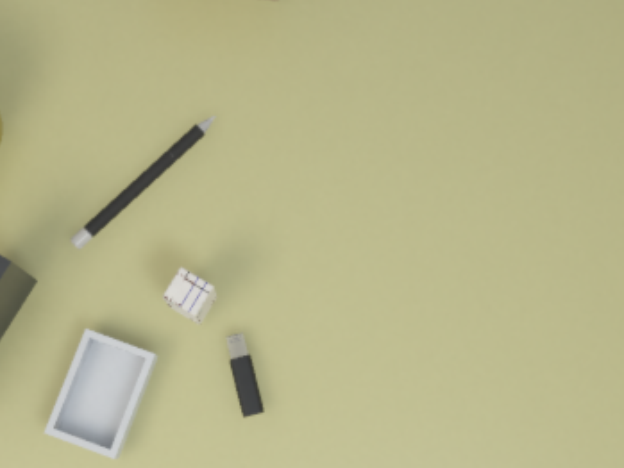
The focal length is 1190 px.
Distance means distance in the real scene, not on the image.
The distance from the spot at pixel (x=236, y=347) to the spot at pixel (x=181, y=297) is 0.064 meters.
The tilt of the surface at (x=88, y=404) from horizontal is 0°.
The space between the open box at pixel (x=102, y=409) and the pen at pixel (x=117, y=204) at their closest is 0.056 meters.
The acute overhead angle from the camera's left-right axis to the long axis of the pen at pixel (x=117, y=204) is 44°.
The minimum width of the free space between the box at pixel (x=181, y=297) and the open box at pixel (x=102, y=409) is 0.032 meters.
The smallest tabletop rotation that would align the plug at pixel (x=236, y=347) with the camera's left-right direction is 76°.
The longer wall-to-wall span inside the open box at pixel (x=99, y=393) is 0.062 meters.
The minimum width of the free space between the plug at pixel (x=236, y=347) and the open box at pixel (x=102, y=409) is 0.046 meters.
